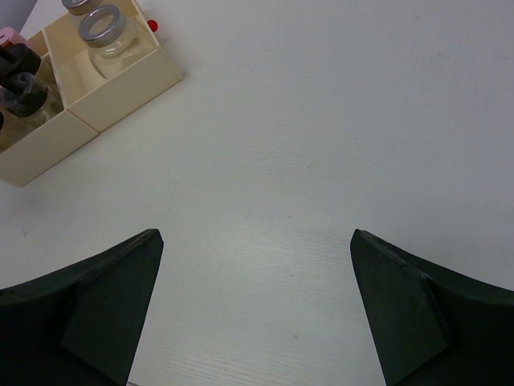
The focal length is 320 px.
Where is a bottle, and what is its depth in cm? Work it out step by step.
Location: (118, 40)
Edges: (88, 53), (137, 21)
Size in pixels = sqrt((137 - 88)^2 + (53 - 21)^2) = 59 px
Actual size ≈ 8.6 cm
Depth = focal length * actual size / size in pixels = 320 * 8.6 / 59 = 46.6 cm
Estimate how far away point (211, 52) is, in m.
0.517
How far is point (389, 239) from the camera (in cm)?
33.7
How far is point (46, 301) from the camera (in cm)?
7.0
